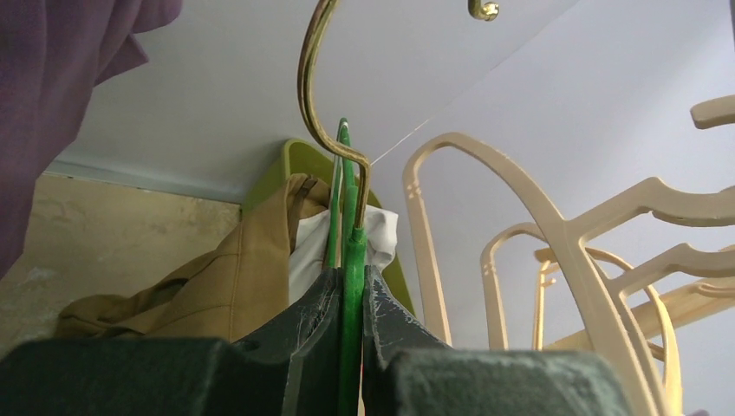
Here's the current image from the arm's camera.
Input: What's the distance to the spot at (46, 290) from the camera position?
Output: 39.9 cm or so.
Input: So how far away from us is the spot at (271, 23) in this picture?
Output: 47.0 cm.
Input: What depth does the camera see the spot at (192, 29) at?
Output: The spot at (192, 29) sits about 43.0 cm away.
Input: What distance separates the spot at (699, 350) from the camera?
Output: It's about 60.0 cm away.
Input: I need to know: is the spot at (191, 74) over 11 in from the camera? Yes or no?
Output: Yes
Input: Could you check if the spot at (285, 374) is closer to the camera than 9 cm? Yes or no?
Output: Yes
